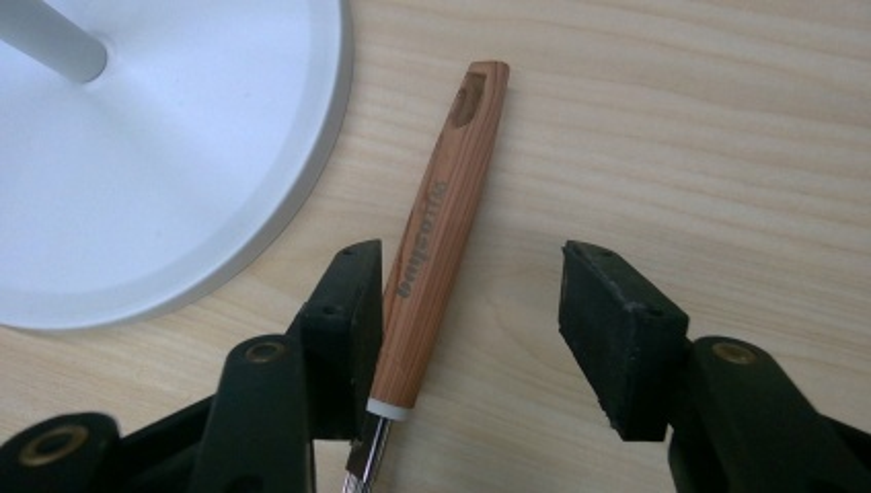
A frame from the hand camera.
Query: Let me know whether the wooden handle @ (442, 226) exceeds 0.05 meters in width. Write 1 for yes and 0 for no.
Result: 0
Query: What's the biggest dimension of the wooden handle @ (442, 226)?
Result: Around 11.5 centimeters.
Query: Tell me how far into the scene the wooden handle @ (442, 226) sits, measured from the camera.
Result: Around 13.8 centimeters.
